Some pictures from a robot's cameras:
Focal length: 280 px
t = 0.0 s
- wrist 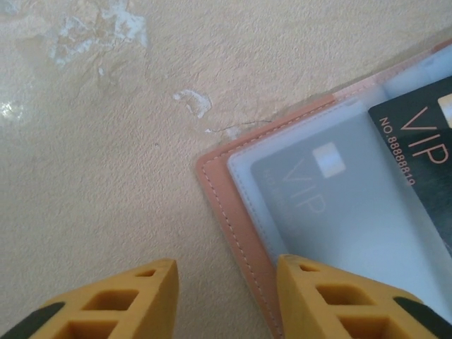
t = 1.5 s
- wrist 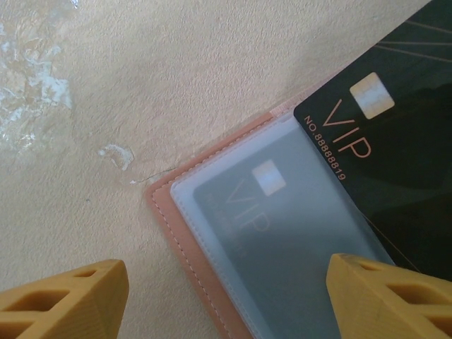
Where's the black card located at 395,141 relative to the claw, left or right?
right
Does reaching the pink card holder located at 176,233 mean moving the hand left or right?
left
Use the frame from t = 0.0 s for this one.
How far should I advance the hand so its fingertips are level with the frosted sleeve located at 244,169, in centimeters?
2.1
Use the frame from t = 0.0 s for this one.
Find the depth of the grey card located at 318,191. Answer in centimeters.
9.5
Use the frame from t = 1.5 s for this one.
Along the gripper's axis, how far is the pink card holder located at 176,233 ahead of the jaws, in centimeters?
1.4
